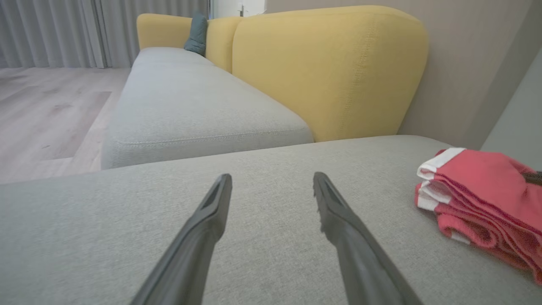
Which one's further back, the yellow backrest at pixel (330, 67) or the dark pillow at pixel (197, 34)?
The dark pillow is deeper.
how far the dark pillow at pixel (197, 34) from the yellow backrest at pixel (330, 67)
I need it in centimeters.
They're about 189.9cm apart.
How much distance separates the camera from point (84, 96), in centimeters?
Looks like 163.1cm.
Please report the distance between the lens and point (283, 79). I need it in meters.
Its depth is about 0.842m.
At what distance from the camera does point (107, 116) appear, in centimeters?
Estimated at 134.1cm.
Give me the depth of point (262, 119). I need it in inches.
It's roughly 23.2in from the lens.
